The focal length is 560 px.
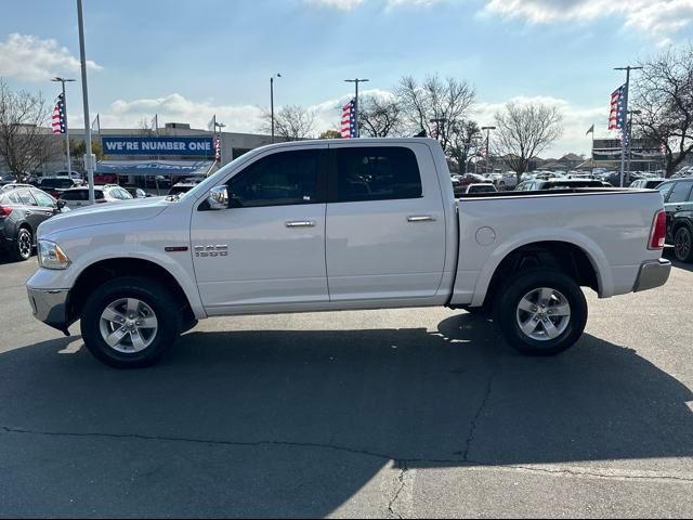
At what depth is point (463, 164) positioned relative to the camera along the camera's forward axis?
5906 cm

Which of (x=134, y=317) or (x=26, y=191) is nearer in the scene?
(x=134, y=317)

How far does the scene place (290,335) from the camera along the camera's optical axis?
631 cm

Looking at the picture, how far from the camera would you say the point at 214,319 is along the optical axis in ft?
23.3

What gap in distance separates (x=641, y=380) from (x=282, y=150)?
3792 millimetres

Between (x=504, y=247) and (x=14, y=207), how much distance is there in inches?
455

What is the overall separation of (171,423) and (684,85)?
92.8ft

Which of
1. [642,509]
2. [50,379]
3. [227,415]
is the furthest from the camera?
[50,379]

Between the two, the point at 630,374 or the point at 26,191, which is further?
the point at 26,191

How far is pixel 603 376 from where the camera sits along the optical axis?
16.1 ft

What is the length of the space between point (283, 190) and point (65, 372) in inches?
105

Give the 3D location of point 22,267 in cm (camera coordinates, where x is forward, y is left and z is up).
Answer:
(1177, 683, -15)

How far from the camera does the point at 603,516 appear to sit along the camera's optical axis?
2.90 m

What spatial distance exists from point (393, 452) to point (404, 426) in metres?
0.40

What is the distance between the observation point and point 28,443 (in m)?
3.81

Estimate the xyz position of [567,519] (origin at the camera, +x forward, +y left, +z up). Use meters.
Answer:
(2.88, -1.14, -1.34)

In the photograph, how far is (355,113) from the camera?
3262cm

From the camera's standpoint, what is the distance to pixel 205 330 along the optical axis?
21.7 ft

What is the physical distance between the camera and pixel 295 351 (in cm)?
573

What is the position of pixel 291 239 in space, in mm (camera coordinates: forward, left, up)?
(5109, 499, 183)

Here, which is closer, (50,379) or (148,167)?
(50,379)

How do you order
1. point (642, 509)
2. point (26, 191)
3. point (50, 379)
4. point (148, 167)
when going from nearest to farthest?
1. point (642, 509)
2. point (50, 379)
3. point (26, 191)
4. point (148, 167)

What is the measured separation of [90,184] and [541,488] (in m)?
18.9
